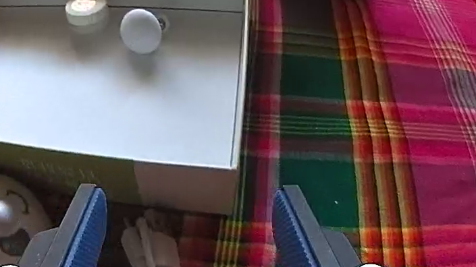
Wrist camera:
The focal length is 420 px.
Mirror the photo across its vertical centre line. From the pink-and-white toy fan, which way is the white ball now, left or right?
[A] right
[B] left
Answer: [B] left
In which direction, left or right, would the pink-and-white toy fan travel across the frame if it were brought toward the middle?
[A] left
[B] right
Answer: [B] right
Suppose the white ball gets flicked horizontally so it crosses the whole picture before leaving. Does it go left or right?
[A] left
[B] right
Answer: [B] right
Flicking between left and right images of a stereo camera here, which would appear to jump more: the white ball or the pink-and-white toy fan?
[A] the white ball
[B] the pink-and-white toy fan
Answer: [B] the pink-and-white toy fan
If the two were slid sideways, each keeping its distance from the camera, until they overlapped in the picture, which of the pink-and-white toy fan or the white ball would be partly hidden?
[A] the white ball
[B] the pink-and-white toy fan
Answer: [A] the white ball
